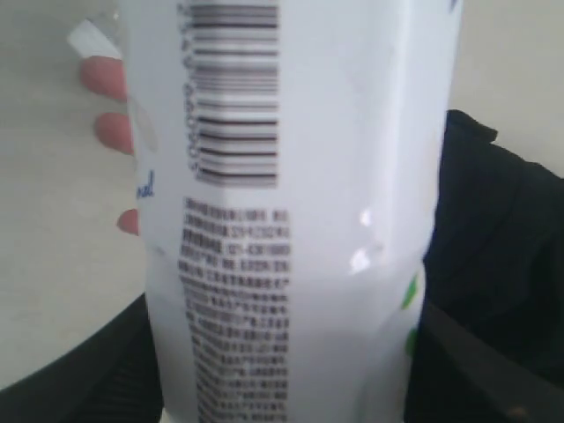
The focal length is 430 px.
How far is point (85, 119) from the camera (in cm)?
30.8
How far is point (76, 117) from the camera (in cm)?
30.8
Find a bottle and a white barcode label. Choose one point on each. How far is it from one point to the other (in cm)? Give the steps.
Bottle: at (293, 122), depth ≈ 6.4 cm
White barcode label: at (230, 66), depth ≈ 6.1 cm
Gap across the image ≈ 1.2 cm
Depth gap = 6.4 − 6.1 = 0.3 cm
Straight-line distance = √(gap across the image² + depth gap²) = √(1.2² + 0.3²) = 1.2 cm
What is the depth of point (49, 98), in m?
0.308
